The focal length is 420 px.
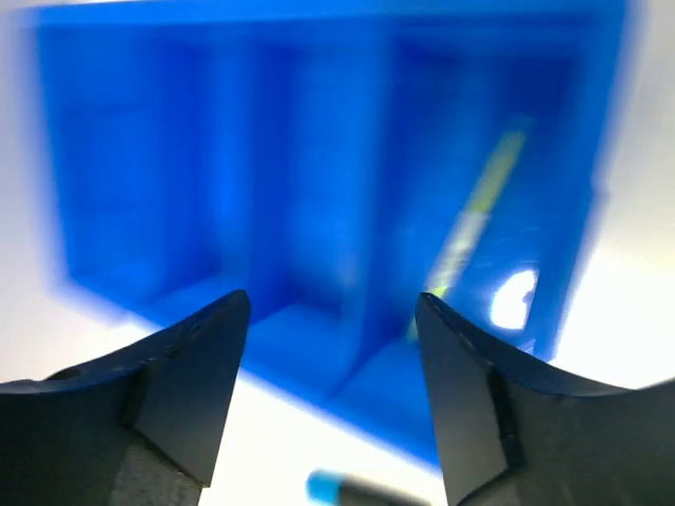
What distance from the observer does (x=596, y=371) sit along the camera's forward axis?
0.725ft

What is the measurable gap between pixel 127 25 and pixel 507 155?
222mm

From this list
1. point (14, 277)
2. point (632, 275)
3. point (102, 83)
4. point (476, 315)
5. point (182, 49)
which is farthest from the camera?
point (14, 277)

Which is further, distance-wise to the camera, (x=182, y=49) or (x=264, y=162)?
(x=182, y=49)

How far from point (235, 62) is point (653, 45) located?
0.793 ft

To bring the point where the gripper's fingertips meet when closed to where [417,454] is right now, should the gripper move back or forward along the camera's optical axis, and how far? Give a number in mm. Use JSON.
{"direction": "forward", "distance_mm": 39}

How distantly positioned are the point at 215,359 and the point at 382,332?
152 mm

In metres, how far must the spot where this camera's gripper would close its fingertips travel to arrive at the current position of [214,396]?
0.05

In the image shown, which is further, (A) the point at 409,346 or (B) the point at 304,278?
(B) the point at 304,278

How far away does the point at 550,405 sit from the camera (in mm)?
52

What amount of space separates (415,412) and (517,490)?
0.14 meters

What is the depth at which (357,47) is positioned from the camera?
226mm

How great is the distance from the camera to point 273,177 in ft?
0.85

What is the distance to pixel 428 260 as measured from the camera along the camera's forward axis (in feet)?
0.83

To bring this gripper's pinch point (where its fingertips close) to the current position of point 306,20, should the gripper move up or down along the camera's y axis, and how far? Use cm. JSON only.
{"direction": "up", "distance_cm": 11.7}

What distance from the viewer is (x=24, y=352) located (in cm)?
43.2

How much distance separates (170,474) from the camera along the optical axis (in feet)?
0.28

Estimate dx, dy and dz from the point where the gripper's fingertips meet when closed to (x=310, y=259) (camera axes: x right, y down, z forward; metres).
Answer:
(-0.020, -0.012, 0.144)

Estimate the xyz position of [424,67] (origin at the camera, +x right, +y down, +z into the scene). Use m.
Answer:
(0.040, -0.093, 0.210)

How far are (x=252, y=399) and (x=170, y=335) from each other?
296 mm

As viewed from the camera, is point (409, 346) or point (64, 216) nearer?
point (409, 346)

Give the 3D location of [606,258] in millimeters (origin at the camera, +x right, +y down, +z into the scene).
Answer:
(131, 4, 207)

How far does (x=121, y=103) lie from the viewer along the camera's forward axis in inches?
12.46

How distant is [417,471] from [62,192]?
0.33m

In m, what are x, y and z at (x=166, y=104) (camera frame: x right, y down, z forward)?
(-0.120, -0.096, 0.272)

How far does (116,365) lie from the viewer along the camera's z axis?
0.267ft

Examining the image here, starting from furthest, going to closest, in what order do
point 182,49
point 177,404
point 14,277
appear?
point 14,277, point 182,49, point 177,404
